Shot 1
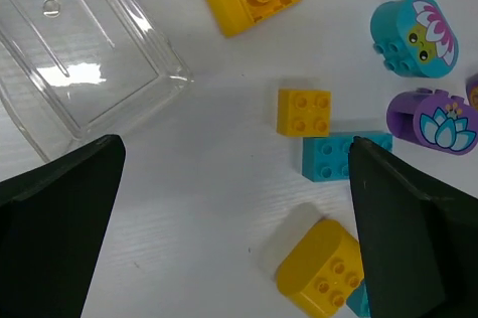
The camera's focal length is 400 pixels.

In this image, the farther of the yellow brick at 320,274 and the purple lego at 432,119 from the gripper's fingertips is the purple lego.
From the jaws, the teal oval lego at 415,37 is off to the right as seen in the photo.
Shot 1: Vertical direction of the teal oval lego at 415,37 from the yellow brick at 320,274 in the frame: up
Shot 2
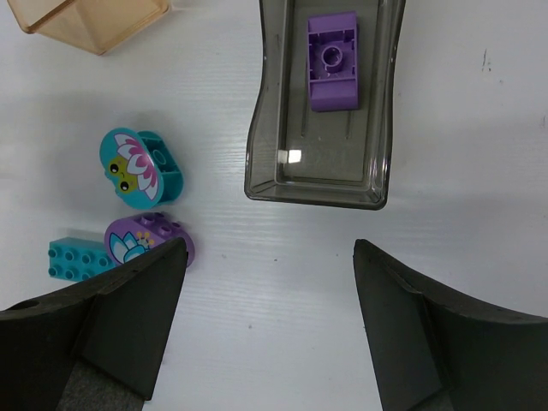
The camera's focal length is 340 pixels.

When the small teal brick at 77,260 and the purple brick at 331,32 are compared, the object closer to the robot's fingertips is the purple brick.
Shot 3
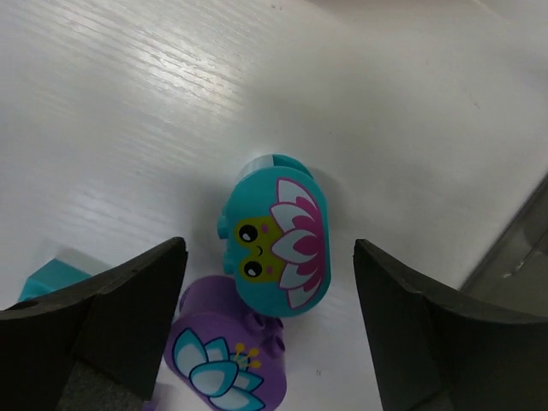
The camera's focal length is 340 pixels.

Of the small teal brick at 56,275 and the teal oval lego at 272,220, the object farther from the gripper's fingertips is the small teal brick.
